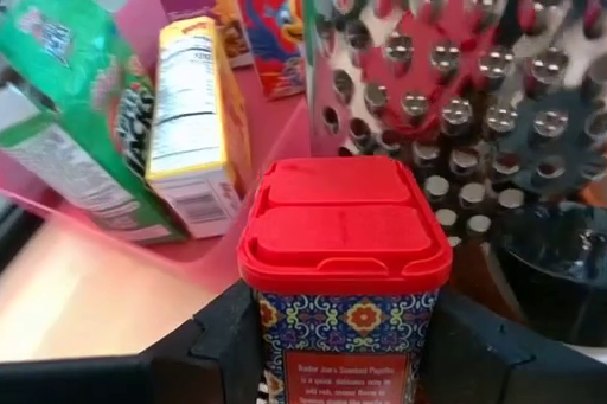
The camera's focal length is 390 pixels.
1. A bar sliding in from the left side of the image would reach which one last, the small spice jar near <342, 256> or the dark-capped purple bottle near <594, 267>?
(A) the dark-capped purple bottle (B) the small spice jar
(A) the dark-capped purple bottle
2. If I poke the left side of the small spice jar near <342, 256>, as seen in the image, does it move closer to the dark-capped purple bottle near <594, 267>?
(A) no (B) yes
(B) yes
